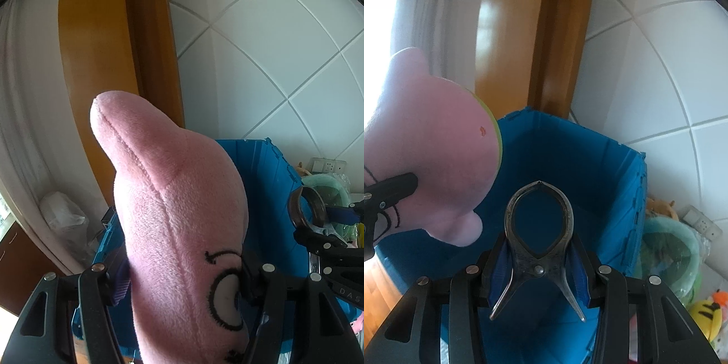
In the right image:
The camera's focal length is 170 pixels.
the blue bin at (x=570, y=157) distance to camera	561 millimeters
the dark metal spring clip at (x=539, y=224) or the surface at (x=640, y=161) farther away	the dark metal spring clip at (x=539, y=224)
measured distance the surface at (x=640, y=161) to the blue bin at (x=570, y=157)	234 millimeters
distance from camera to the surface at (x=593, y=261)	84 millimeters
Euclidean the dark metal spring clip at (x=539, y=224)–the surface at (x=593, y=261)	485 millimeters
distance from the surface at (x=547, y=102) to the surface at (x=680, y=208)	673 millimeters
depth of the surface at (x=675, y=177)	518 millimeters
